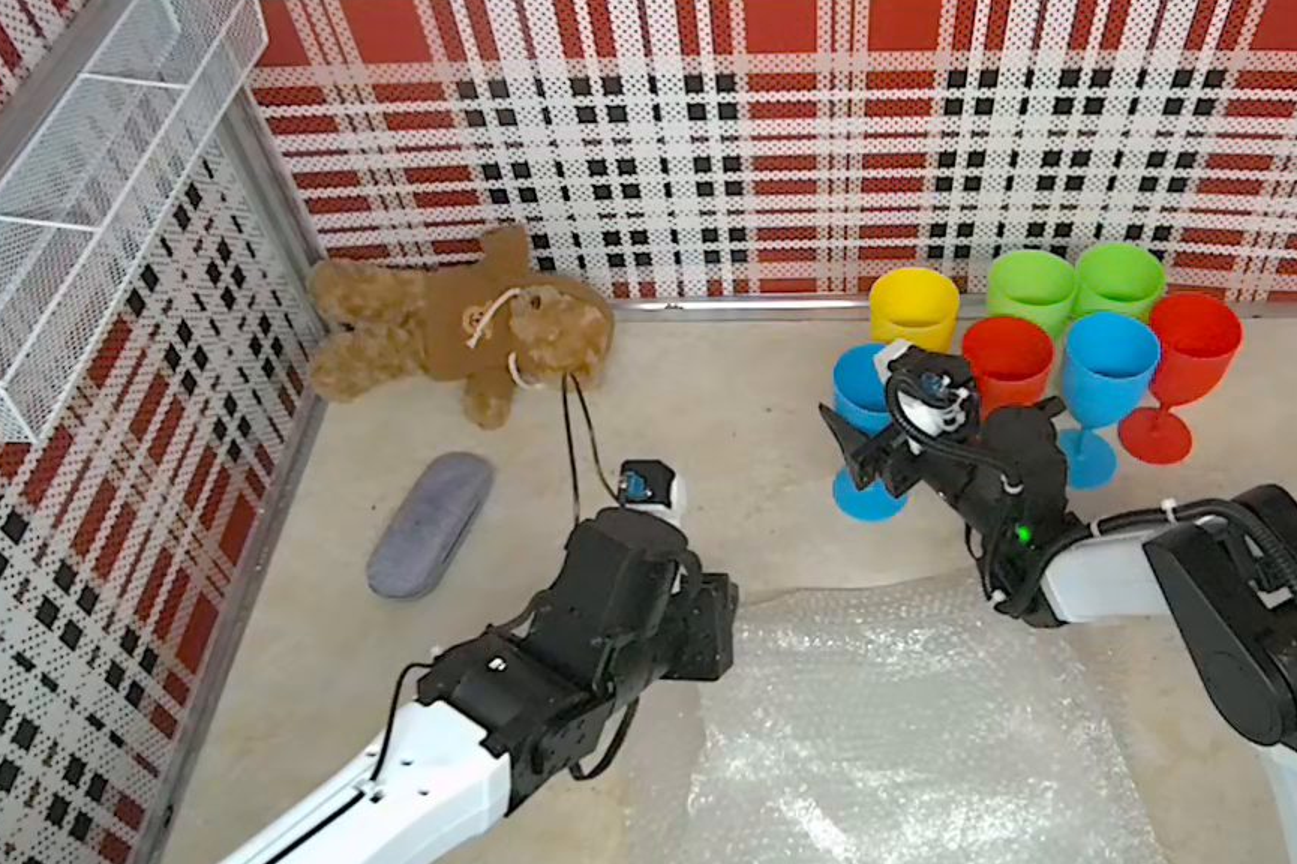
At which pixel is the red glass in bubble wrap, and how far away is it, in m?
(1194, 342), 0.989 m
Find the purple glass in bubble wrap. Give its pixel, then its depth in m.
(437, 507), 1.035 m
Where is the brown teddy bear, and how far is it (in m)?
(498, 327), 1.116 m
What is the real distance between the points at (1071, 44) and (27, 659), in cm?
99.6
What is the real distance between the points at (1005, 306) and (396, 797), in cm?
69.3
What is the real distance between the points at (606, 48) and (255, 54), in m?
0.298
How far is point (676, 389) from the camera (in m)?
1.180
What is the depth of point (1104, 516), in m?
0.754
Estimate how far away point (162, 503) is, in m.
0.960
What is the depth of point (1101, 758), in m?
0.863
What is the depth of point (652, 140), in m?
1.120
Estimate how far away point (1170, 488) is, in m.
1.089
